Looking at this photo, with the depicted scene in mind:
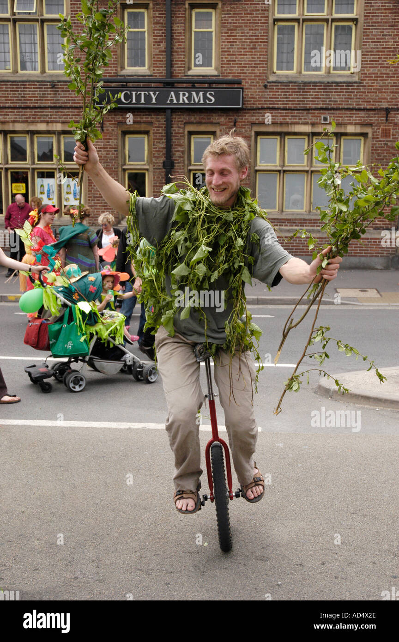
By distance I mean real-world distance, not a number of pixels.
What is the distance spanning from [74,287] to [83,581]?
4.41 m

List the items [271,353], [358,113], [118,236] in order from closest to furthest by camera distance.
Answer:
[271,353]
[118,236]
[358,113]

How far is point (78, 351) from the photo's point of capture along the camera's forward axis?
7.28 meters

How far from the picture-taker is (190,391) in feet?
12.3

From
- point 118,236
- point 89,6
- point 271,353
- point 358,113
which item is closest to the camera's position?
point 89,6

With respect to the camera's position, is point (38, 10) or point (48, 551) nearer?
point (48, 551)

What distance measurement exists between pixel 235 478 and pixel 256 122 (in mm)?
14031

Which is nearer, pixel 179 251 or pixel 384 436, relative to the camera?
pixel 179 251

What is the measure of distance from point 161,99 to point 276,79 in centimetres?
298

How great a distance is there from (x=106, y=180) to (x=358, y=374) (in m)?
4.68

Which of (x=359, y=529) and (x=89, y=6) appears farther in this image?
(x=359, y=529)

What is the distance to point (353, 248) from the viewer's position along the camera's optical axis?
1805 centimetres

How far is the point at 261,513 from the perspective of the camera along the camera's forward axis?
14.3 ft

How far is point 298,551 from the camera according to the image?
3838mm

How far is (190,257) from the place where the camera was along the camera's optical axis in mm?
3693

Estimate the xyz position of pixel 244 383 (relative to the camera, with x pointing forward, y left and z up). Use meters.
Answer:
(3.86, -0.26, -0.35)

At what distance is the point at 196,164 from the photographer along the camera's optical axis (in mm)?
18188

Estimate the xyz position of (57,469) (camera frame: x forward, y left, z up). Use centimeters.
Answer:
(505, 105, -110)

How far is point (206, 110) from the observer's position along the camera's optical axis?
694 inches

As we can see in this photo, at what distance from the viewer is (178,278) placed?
12.2 ft

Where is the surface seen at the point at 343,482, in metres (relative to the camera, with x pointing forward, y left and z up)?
(4.79, -1.01, -1.13)

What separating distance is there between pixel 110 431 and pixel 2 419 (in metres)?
1.10

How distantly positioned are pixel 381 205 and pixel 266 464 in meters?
2.51
